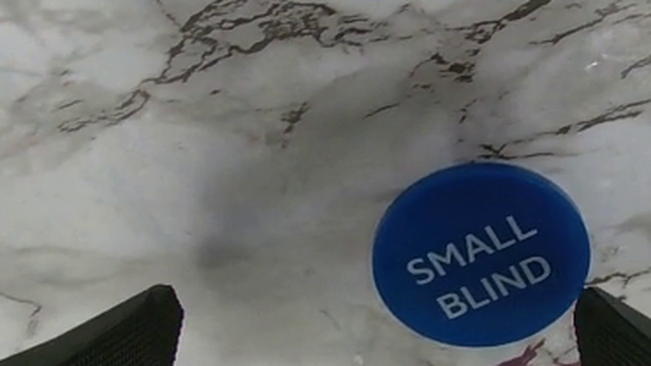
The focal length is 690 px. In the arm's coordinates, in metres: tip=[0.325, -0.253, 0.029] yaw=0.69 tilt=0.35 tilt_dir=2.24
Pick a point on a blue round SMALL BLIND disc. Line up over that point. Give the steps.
Blue round SMALL BLIND disc: at (481, 245)
Spot straight below the gripper: (377, 277)
Error right in the image ~ 0.023 m
Error up in the image ~ 0.008 m
Image right, in the arm's axes = (cos(yaw), sin(yaw)) = (cos(0.69), sin(0.69)) = (0.771, 0.637)
Image up, in the arm's axes = (-sin(yaw), cos(yaw)) = (-0.637, 0.771)
Move = error right * image right + error up * image up = 0.023 * (0.771, 0.637) + 0.008 * (-0.637, 0.771) = (0.013, 0.021) m
New position = tip + move = (0.325, -0.253) + (0.013, 0.021) = (0.338, -0.232) m
Length of the move = sqrt(0.013**2 + 0.021**2) = 0.025 m
Lined up before moving (within 0.02 m)? 0.025 >= 0.02, so no
